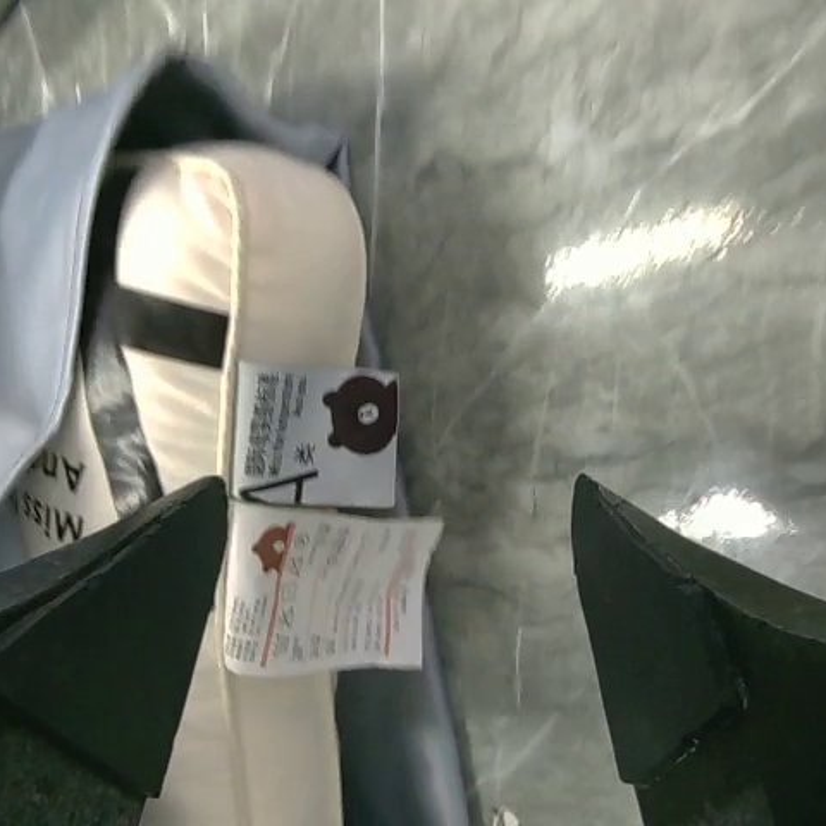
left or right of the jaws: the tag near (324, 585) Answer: Left!
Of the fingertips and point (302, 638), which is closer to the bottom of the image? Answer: Point (302, 638)
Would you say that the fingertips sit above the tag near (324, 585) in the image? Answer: Yes
